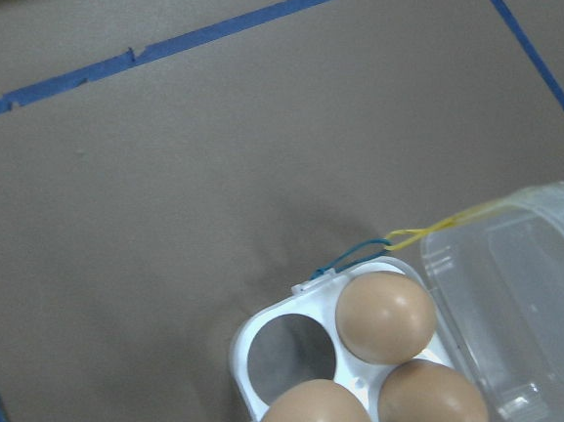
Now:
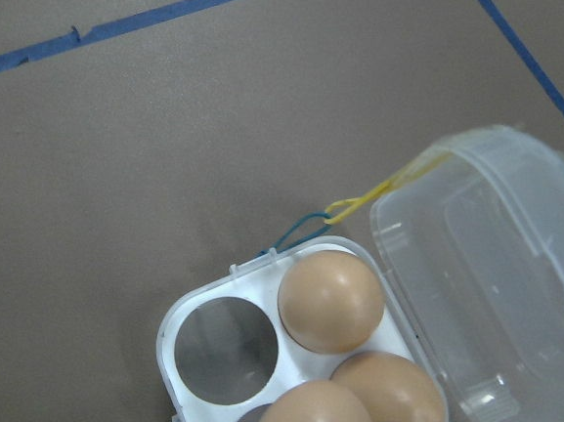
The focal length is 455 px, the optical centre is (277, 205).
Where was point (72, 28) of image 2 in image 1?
[127, 48]
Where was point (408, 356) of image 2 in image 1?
[449, 364]
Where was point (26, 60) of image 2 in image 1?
[85, 80]
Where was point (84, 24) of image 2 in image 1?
[138, 44]
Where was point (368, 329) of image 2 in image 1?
[422, 345]
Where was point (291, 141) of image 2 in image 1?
[335, 158]
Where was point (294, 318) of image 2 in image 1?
[354, 334]
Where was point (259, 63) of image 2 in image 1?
[303, 81]
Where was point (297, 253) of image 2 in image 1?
[352, 271]
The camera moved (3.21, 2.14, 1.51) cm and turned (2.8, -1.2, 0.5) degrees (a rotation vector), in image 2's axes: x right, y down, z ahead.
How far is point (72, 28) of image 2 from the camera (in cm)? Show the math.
In image 1: (127, 48)
Lens distortion: small
Corrected for the turn = (127, 48) rotated by (-2.8, 1.2, -0.5) degrees = (138, 75)
Parallax in x = 138 − 72 = 66 px
Pixels from centre = 138 − 277 = -139 px
Depth = (focal length × move right − pixels from centre × move ahead) / parallax = (455 × 3.21 − (-139) × 1.51) / 66 = (1460.55 − (-209.89)) / 66 = 1670.44 / 66 = 25.3 cm
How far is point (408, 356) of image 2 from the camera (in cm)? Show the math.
In image 1: (449, 364)
Lens distortion: small
Corrected for the turn = (449, 364) rotated by (-2.8, 1.2, -0.5) degrees = (465, 389)
Parallax in x = 465 − 408 = 57 px
Pixels from centre = 465 − 277 = 188 px
Depth = (focal length × move right − pixels from centre × move ahead) / parallax = (455 × 3.21 − 188 × 1.51) / 57 = (1460.55 − 283.88) / 57 = 1176.67 / 57 = 20.6 cm
